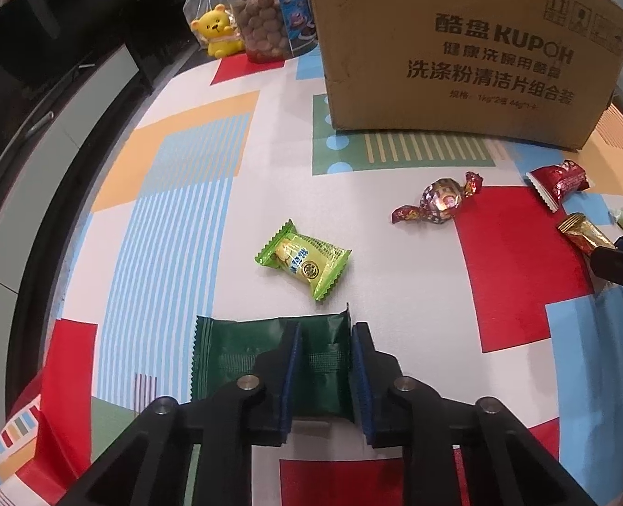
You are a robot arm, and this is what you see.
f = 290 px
Q1. nearer the camera? point (257, 130) or point (372, 176)
A1. point (372, 176)

Q2. Check whether the distance from the camera to point (286, 341) exceeds 0.2 metres.
A2. Nope

Q3. Order point (441, 89) and point (292, 338) by distance to the camera: which is closest?
A3. point (292, 338)

Q4. How far is point (440, 205) from where the picture was taken? Measure in m. Leave out the unit.
A4. 0.144

